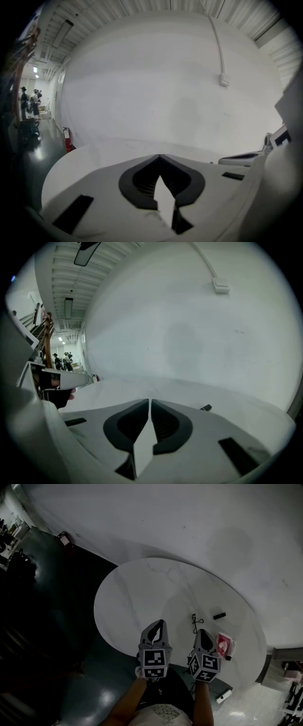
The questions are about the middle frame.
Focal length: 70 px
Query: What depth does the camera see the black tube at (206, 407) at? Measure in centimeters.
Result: 18.9 cm
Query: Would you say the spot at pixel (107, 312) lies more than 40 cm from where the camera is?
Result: Yes
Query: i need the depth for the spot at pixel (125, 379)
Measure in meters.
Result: 0.502 m
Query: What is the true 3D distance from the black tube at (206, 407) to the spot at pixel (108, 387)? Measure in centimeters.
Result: 50.0 cm
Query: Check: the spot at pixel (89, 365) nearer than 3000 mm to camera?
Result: Yes
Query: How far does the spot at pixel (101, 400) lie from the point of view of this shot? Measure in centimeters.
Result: 27.7 cm
